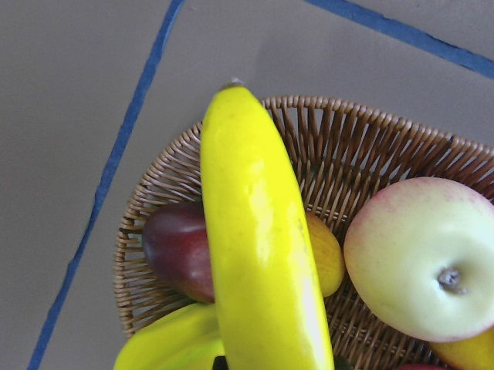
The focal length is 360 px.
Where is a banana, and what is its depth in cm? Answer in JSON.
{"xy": [270, 304], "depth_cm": 10.6}
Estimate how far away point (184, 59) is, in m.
0.254
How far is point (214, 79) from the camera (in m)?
0.251
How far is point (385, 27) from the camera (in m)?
0.224
